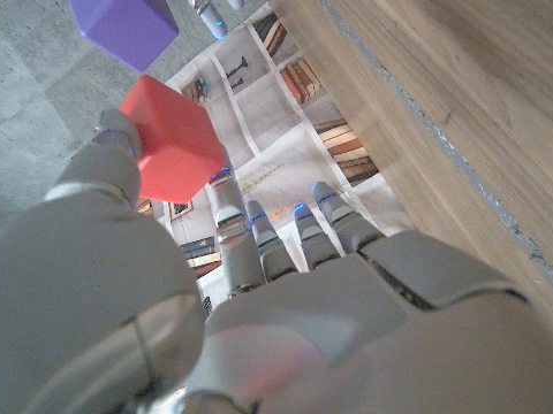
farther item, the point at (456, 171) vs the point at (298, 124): The point at (298, 124).
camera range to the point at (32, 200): 1097 mm.
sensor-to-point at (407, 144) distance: 364 mm.
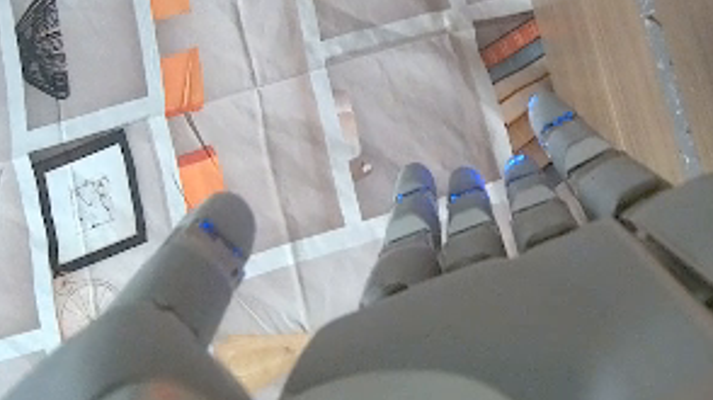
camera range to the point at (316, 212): 524 mm.
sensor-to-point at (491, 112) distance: 494 mm.
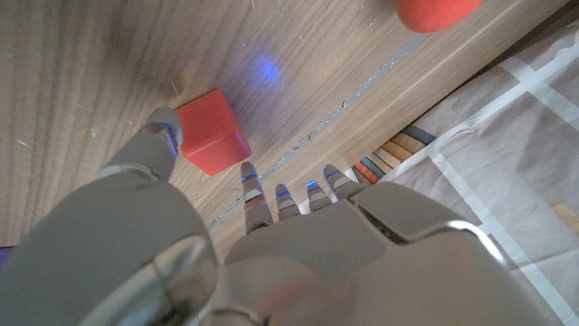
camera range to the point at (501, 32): 279 mm.
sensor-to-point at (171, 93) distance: 144 mm.
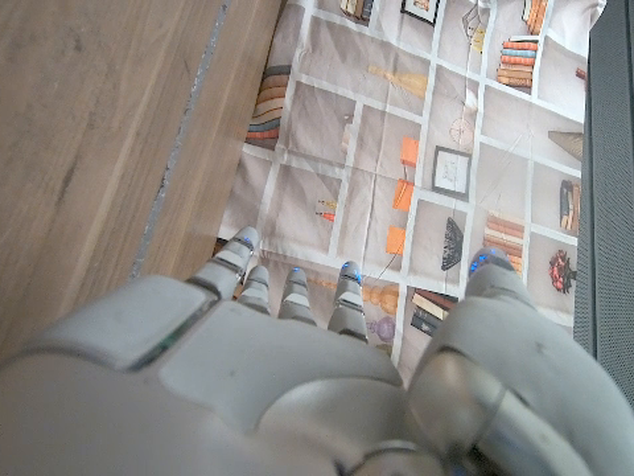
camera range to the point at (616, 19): 1393 mm.
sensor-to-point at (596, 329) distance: 1174 mm.
